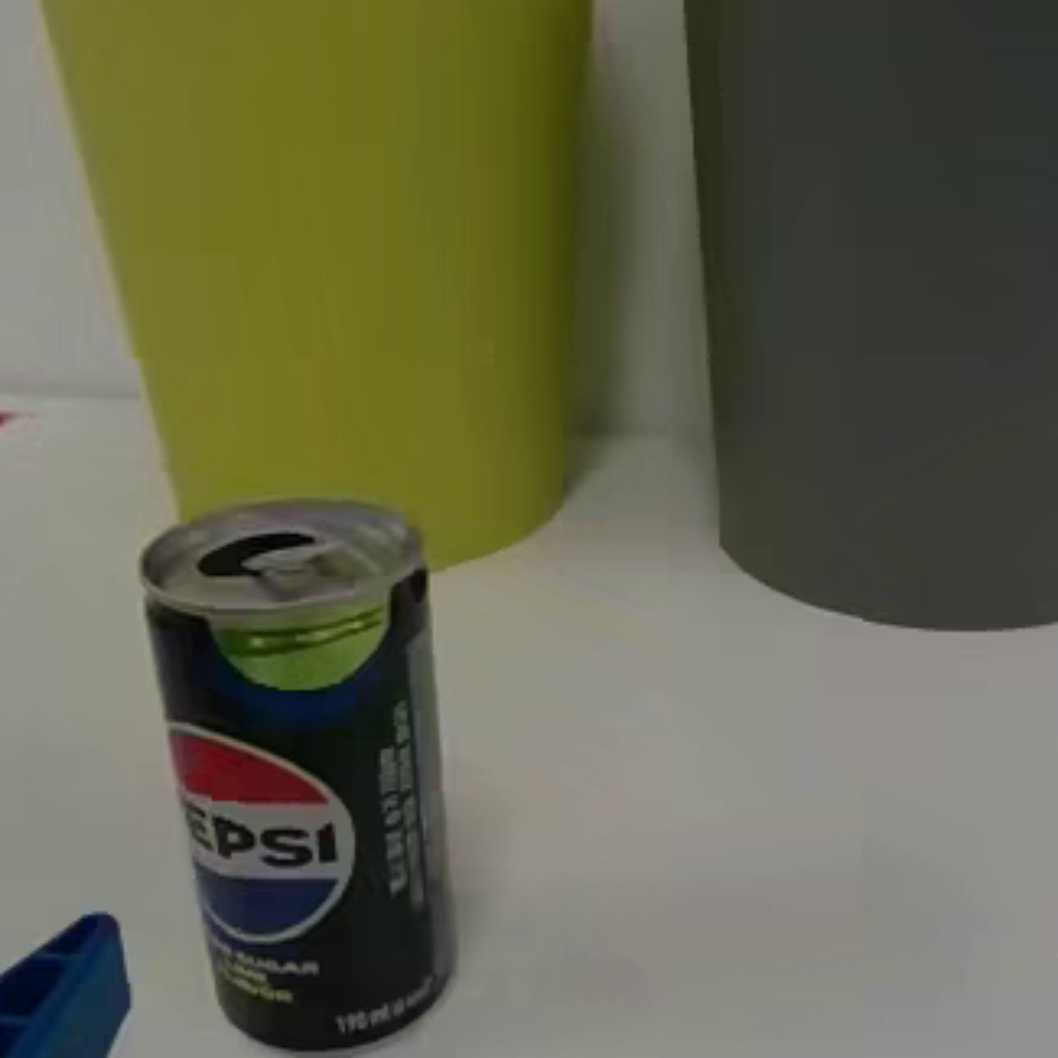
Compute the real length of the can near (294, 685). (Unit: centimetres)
about 11 centimetres
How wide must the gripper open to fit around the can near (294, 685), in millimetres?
about 49 millimetres
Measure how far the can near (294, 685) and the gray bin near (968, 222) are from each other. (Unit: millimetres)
about 243 millimetres
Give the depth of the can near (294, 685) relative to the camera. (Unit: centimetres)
about 22 centimetres
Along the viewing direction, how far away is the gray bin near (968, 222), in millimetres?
about 362 millimetres
